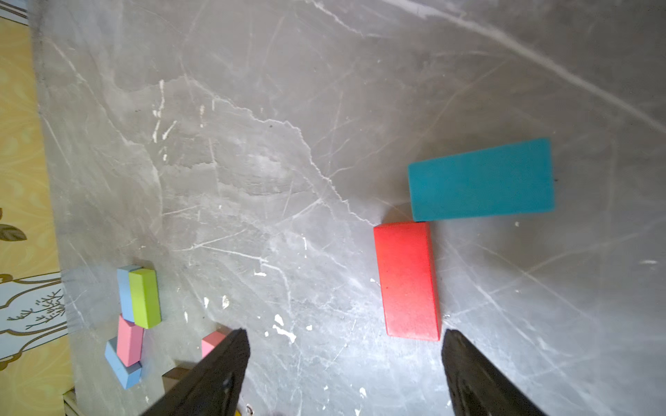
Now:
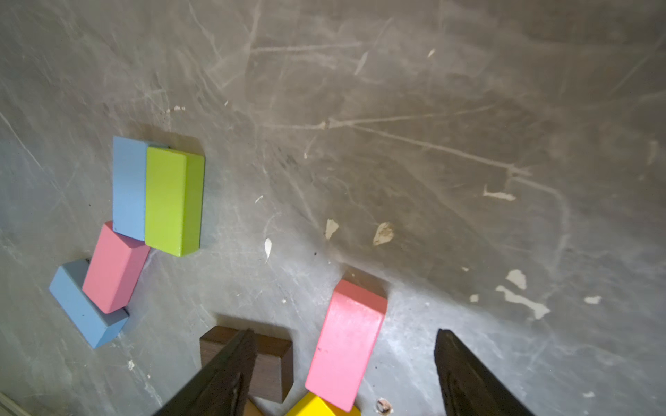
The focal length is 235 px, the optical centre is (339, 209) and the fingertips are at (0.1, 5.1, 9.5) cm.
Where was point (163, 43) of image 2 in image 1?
[133, 215]
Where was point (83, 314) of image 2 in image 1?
[118, 369]
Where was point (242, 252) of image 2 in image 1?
[177, 321]
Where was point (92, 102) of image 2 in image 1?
[113, 248]
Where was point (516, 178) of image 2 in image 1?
[263, 264]
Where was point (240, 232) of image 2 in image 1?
[175, 309]
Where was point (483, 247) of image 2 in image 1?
[262, 303]
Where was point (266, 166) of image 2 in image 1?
[177, 271]
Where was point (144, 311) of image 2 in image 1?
[147, 362]
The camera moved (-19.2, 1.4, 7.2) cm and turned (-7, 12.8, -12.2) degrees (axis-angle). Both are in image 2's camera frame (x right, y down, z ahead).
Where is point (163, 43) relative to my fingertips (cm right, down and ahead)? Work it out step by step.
Match in image 1: (133, 215)
Lens distortion: small
Corrected for the turn = (133, 215) rotated by (7, -12.8, 12.2) degrees = (18, 120)
Shift in x = 18 − 163 = -145 px
Pixels from centre = 18 − 339 = -321 px
Depth = (focal length × move right − pixels from centre × move ahead) ÷ shift = (235 × (-19.2) − (-321) × 7.2) ÷ (-145) = (-4512 − (-2311.2)) ÷ (-145) = -2200.8 ÷ (-145) = 15.2 cm
Right of the camera ≈ -11.5 cm
Down from the camera ≈ -10.0 cm
Offset = (right, down, depth) − fingertips = (-11.5, -10.0, 15.2) − (0.1, 5.1, 9.5) = (-11.6, -15.1, 5.7) cm
Is that point where the fingertips would close? no
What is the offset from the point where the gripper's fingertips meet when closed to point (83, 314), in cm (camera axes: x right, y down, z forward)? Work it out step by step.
Match in image 1: (118, 369)
Lens distortion: small
Corrected for the turn = (118, 369) rotated by (7, -12.8, 12.2) degrees = (-23, 305)
Shift in x = -23 − 83 = -106 px
Pixels from centre = -23 − 339 = -362 px
Depth = (focal length × move right − pixels from centre × move ahead) ÷ shift = (235 × (-19.2) − (-362) × 7.2) ÷ (-106) = (-4512 − (-2606.4)) ÷ (-106) = -1905.6 ÷ (-106) = 18.0 cm
Right of the camera ≈ -19.7 cm
Down from the camera ≈ 7.5 cm
Offset = (right, down, depth) − fingertips = (-19.7, 7.5, 18.0) − (0.1, 5.1, 9.5) = (-19.8, 2.4, 8.5) cm
Is that point where the fingertips would close? no
